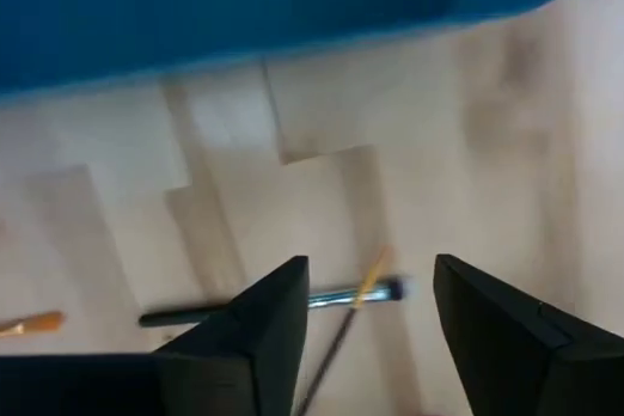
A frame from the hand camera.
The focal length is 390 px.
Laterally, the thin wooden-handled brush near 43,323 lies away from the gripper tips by 160 mm left.
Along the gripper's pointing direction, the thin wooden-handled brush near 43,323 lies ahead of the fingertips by 63 mm.
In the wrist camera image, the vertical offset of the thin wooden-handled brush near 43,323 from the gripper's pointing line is 66 mm down.
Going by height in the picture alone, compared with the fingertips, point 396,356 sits lower.
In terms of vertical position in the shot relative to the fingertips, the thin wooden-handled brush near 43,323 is further down.
